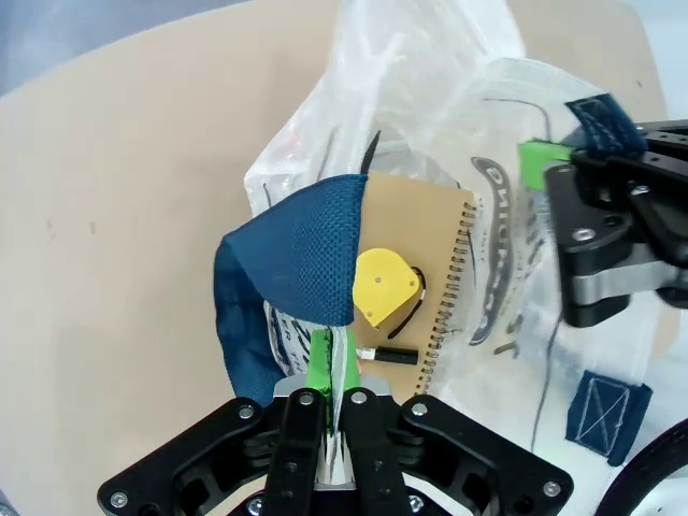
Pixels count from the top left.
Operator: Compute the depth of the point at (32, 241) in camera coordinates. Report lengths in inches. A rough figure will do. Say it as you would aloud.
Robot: Thirteen inches
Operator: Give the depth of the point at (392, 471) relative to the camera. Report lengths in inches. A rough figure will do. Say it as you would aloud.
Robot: Three inches
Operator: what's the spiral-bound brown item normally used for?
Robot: Writing notes or sketching
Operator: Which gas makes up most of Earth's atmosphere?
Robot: Nitrogen
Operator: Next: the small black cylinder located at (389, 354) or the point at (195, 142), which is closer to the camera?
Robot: The small black cylinder located at (389, 354)
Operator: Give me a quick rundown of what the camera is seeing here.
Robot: Two black grippers with green fingertips are holding open a clear plastic bag with dark blue straps over a light tabletop. A brown spiral notebook, a yellow rounded item with a black strap, and a small black cylindrical item with a white end can be seen at the bag.
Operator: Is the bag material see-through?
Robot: Yes, it's clear plastic.
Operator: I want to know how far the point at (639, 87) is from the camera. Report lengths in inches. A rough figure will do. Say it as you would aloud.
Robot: Seventeen inches
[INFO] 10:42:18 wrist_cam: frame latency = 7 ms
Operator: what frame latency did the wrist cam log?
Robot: The wrist cam logged a frame latency of 7 ms.
